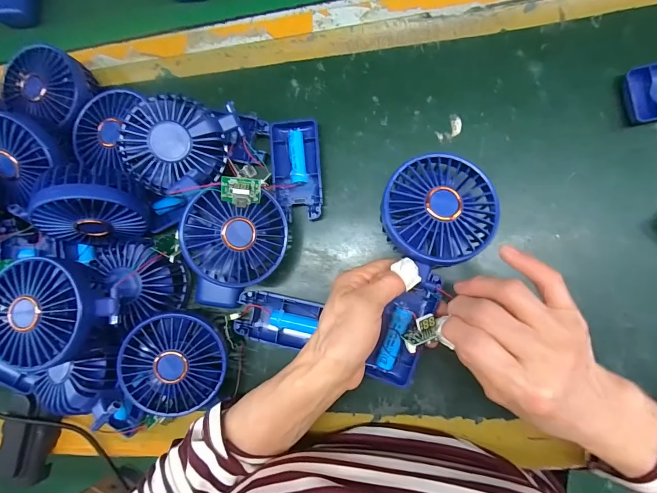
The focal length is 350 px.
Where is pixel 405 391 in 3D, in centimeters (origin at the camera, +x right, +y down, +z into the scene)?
(6.7, 12.7, 30.4)

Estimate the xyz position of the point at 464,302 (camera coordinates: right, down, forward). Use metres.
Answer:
(0.089, 0.037, 0.228)

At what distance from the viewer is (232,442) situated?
24.9cm

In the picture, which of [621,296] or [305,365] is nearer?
[305,365]

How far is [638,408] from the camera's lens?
0.213 meters

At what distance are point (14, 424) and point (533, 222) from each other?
526 millimetres

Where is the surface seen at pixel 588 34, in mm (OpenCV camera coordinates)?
(226, -184, 300)

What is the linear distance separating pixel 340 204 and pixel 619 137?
0.242m

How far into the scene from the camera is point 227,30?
0.362 meters

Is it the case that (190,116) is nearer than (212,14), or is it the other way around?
(190,116)

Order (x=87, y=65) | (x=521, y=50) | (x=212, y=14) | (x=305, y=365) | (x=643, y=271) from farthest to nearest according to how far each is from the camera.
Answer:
(x=212, y=14) → (x=87, y=65) → (x=521, y=50) → (x=643, y=271) → (x=305, y=365)

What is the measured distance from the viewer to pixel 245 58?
0.348 metres

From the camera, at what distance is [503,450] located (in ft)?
0.937

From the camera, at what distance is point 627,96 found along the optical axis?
28.0 centimetres

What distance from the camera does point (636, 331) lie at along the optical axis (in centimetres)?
27.7

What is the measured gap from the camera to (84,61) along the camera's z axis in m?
0.383

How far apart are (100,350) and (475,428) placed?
0.322 metres

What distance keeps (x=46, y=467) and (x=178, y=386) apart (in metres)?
0.206

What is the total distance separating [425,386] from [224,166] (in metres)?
0.266

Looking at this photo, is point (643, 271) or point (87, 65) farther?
point (87, 65)

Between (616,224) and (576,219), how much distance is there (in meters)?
0.030

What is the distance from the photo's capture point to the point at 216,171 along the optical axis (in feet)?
1.031

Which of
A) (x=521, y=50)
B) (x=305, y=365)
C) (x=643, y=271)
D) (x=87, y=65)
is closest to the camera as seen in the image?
(x=305, y=365)
